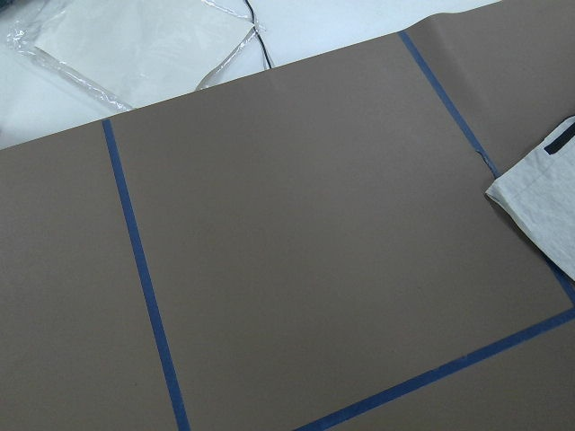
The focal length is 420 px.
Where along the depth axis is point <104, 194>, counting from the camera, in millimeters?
Around 465 millimeters.
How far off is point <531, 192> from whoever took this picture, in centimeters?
Approximately 46.5 centimeters.
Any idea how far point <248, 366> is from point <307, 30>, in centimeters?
Straight line: 55.4 centimeters.
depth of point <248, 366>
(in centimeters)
Depth: 39.5 centimeters.
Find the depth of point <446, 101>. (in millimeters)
About 517 millimeters.
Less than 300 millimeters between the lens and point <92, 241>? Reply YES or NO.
NO
